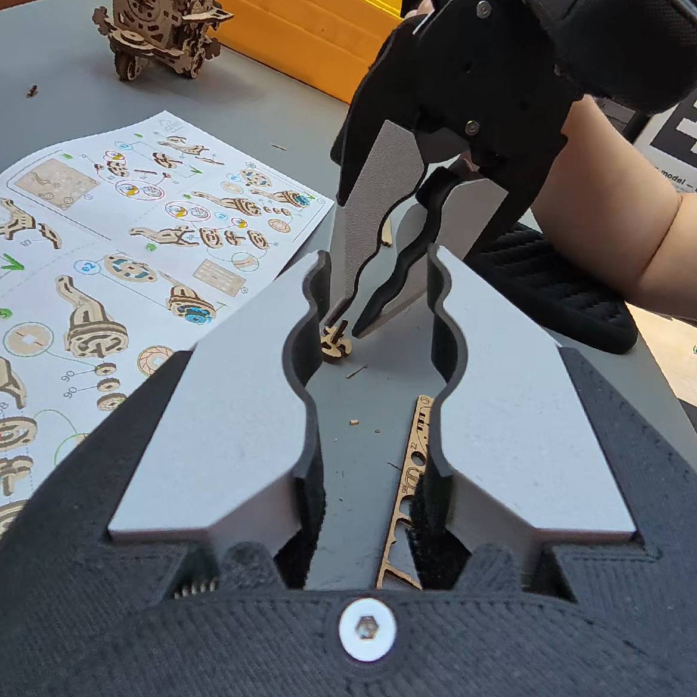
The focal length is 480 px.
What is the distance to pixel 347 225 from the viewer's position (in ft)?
0.68

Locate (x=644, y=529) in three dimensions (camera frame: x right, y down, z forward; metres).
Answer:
(0.039, 0.023, 0.064)

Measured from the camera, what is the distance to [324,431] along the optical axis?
22.6 cm

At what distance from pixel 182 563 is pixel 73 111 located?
337 mm

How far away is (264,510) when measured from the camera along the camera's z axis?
7.2cm

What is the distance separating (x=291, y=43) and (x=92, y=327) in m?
0.41

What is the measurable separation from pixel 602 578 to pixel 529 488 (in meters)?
0.01

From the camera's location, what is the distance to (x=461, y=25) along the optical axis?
0.544 feet

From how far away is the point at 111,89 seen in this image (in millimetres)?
340

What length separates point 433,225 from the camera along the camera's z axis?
0.709 feet

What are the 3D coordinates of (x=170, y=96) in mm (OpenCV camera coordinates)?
(-137, -199, 365)

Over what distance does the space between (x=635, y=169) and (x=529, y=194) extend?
7.69 inches

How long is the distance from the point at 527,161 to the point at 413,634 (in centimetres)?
19.9

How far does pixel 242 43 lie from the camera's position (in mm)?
471

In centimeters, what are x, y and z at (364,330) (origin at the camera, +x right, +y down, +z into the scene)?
(0.9, -1.1, 24.2)

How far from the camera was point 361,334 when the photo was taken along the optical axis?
246 mm

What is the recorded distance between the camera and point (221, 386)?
0.292ft
